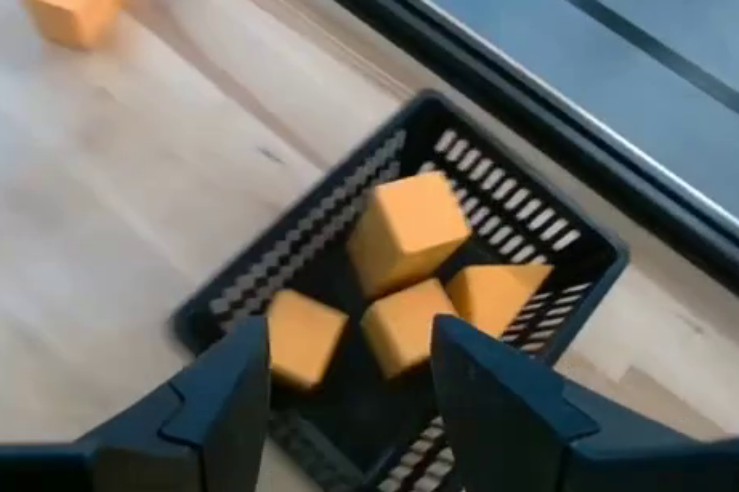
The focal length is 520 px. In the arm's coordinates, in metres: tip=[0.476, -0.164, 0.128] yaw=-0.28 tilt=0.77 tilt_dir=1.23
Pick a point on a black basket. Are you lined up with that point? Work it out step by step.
Black basket: at (356, 430)
Going straight down, the gripper lands at: (316, 409)
Gap right in the image ≈ 0.018 m
Gap up in the image ≈ -0.009 m
Image right, in the arm's axes = (cos(yaw), sin(yaw)) = (cos(-0.28), sin(-0.28)) = (0.961, -0.276)
Image up, in the arm's axes = (-sin(yaw), cos(yaw)) = (0.276, 0.961)
Move = gap right × image right + gap up × image up = 0.018 × (0.961, -0.276) + (-0.009) × (0.276, 0.961) = (0.015, -0.014) m
Target = tip + move = (0.476, -0.164) + (0.015, -0.014) = (0.491, -0.178) m
Length of the move = √(0.015² + (-0.014)²) = 0.021 m
Lined up (within 0.02 m)? 0.021 ≥ 0.02, so no
